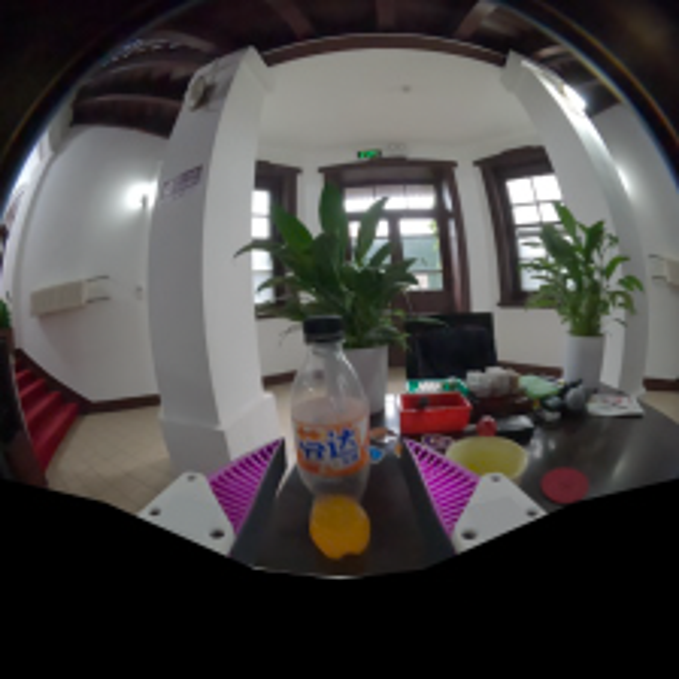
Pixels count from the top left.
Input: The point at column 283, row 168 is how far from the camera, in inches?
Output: 146.0 inches
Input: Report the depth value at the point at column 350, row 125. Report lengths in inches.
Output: 111.6 inches
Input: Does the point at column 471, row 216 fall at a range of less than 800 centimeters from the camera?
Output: yes
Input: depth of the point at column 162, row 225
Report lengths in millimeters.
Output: 1214 millimeters
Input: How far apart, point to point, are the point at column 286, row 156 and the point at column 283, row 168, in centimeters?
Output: 25.7 centimeters
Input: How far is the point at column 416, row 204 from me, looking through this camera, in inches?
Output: 151.3 inches
